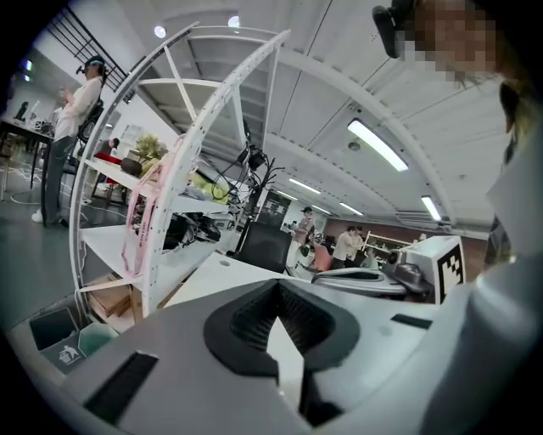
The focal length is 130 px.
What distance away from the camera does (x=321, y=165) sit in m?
2.93

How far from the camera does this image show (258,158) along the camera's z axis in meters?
0.89

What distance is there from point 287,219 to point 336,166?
2.71 m

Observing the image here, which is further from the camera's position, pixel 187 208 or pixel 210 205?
pixel 210 205

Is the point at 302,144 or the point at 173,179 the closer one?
the point at 173,179

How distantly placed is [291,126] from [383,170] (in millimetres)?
2183

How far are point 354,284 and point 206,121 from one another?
1.536 ft

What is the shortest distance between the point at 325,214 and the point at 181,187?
17.058ft

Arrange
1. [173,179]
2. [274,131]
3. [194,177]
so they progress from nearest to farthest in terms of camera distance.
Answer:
[173,179], [194,177], [274,131]

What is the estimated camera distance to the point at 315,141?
2.44 m

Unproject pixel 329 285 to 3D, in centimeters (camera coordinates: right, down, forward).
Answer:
(6.0, 7.5, 12.1)

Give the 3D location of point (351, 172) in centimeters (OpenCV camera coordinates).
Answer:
(200.9, -113.0, 290.3)

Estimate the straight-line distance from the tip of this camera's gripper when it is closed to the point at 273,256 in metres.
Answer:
1.21

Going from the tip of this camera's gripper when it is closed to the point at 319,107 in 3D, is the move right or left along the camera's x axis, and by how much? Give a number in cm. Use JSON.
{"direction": "right", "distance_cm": 70.2}

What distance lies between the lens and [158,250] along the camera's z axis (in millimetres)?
291

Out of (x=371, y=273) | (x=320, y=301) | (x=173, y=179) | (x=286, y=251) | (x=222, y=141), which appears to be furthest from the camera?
(x=286, y=251)

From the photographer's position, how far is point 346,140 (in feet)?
6.56

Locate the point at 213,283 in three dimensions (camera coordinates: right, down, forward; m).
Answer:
(-0.231, 0.260, 0.436)

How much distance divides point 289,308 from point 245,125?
103.3 centimetres

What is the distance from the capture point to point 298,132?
7.776ft

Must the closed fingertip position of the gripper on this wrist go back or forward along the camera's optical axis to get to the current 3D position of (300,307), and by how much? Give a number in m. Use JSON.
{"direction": "back", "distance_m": 0.038}

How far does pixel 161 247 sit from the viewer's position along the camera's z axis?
0.997 feet

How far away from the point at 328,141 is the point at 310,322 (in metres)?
2.91

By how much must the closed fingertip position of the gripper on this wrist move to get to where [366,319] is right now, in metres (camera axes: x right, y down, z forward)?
(0.037, -0.004, -0.067)

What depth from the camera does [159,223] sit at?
27.0 cm

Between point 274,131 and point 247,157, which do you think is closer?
point 247,157

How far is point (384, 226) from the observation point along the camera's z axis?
3.87 meters
